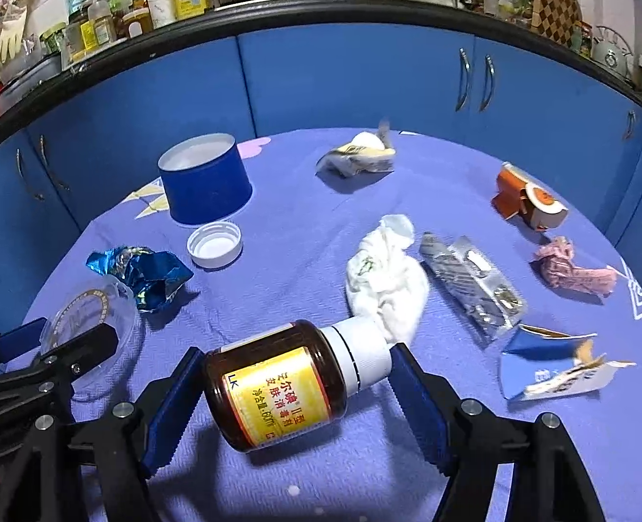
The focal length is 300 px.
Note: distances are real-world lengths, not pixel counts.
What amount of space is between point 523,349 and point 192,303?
0.20 metres

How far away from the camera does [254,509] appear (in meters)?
0.10

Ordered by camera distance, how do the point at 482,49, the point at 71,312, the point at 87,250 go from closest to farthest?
the point at 71,312, the point at 87,250, the point at 482,49

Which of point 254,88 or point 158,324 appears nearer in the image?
point 158,324

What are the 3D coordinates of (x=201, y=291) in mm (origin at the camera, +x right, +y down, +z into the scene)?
(-78, 20, 186)

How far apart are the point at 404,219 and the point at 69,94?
0.47 metres

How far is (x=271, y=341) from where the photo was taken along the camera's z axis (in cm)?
9.8

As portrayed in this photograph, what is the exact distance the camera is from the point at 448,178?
0.887 ft

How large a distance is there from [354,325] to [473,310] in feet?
0.29

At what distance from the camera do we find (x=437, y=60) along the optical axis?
36.7cm

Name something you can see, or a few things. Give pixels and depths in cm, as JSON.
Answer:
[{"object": "brown bottle", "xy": [282, 385], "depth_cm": 8.8}]

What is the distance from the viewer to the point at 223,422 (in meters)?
0.08

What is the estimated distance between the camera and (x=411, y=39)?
339 millimetres

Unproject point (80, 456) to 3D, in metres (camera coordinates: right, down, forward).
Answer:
(-0.063, 0.052, 0.047)

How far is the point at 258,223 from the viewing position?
0.758 ft

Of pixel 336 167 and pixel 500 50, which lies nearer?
pixel 336 167

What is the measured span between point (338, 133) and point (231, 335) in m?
0.28

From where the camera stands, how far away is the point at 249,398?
0.09 metres
